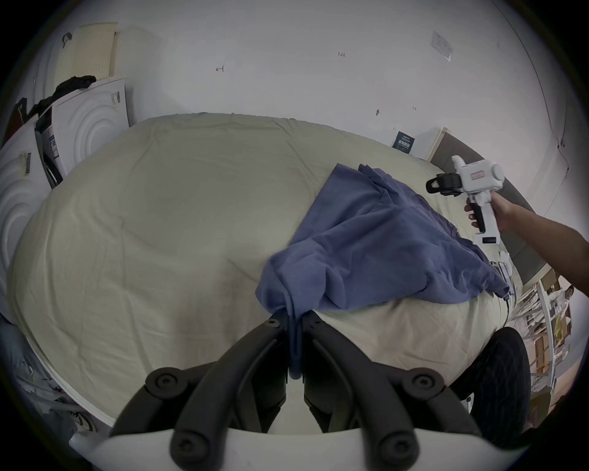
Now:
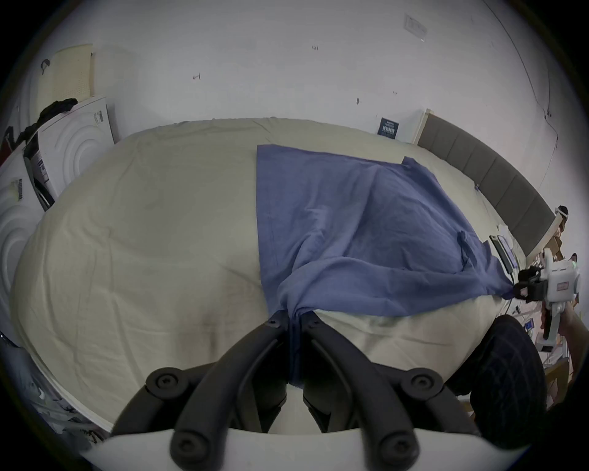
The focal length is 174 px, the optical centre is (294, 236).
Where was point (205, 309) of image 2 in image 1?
[222, 313]
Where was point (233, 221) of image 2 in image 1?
[253, 226]
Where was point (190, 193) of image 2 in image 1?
[209, 190]
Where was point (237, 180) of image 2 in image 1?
[257, 182]
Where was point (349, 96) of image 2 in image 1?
[369, 106]
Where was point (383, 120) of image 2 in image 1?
[399, 133]
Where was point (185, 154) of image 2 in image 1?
[203, 147]
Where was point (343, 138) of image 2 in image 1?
[360, 148]
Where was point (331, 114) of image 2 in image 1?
[349, 122]
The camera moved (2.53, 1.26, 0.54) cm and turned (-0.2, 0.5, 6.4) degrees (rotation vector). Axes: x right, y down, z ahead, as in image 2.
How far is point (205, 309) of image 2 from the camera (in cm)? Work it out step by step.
Same point in image 1: (222, 313)
Lens distortion: too large to triangulate
Estimated depth: about 15.9 cm
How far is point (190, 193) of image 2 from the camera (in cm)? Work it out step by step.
Same point in image 1: (209, 190)
Lens distortion: too large to triangulate
Estimated depth: about 27.7 cm
